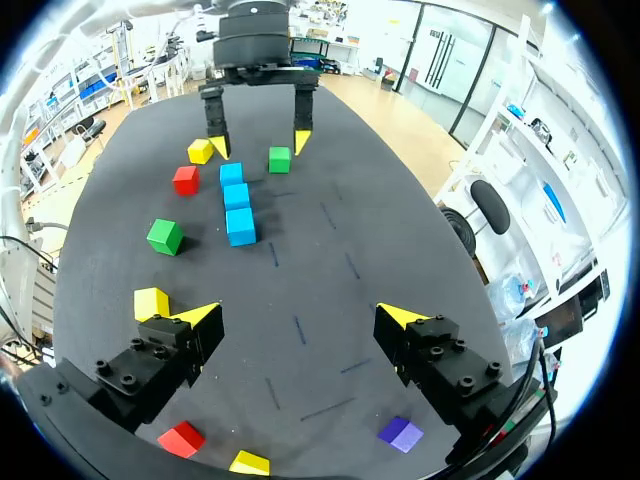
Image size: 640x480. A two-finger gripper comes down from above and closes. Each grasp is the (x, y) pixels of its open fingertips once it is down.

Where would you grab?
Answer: [[221, 235], [263, 228]]

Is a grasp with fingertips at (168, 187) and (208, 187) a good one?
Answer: Yes

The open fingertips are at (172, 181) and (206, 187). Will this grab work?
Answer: Yes

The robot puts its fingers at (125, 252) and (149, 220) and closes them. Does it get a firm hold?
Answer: No

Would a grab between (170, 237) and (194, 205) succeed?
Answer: No

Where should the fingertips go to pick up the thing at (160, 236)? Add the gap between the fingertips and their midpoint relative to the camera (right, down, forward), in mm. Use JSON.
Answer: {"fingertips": [[156, 259], [183, 225]], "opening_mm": 56, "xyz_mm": [-164, 10, 217]}

